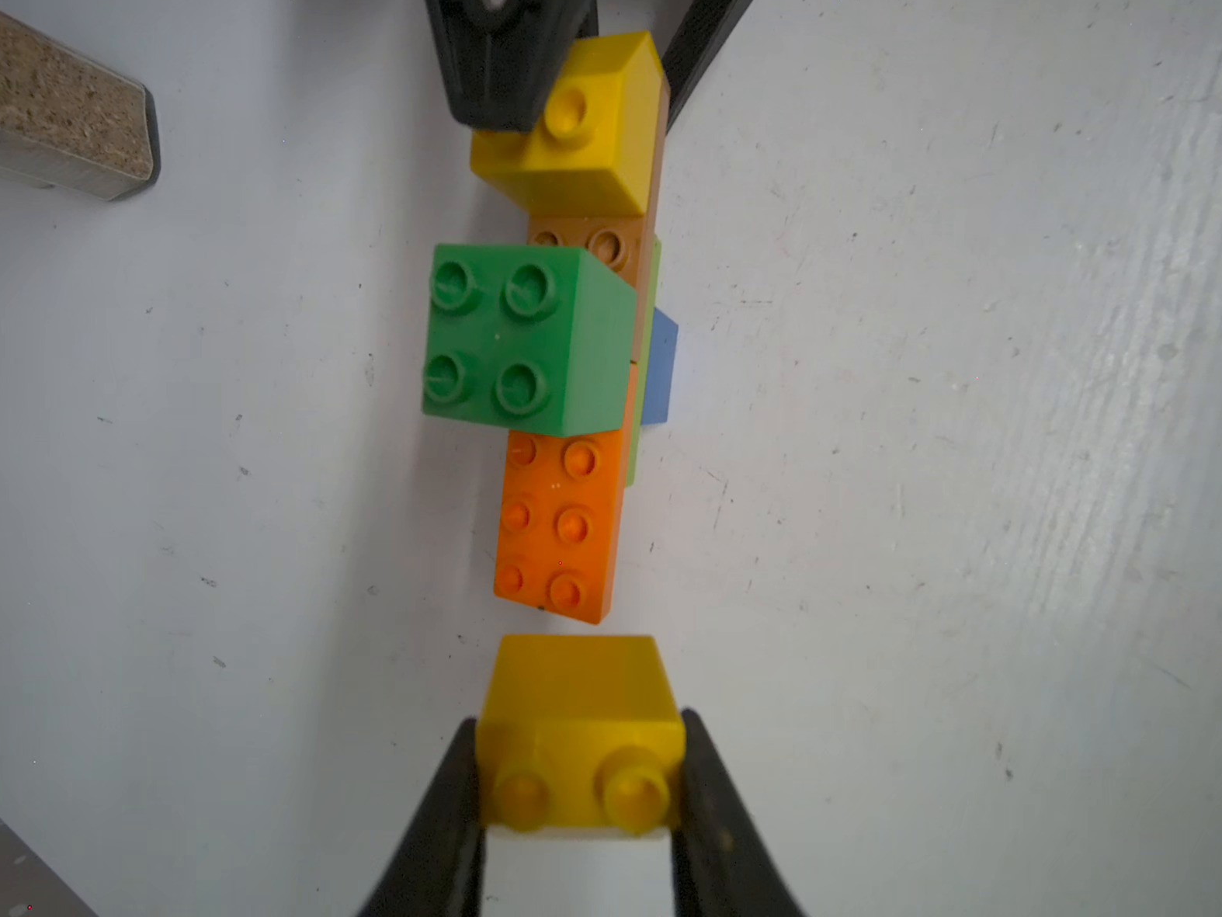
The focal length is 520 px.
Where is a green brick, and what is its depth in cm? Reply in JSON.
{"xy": [530, 310], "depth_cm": 8.9}
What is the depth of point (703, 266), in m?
0.175
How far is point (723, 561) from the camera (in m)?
0.177
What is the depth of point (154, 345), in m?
0.282
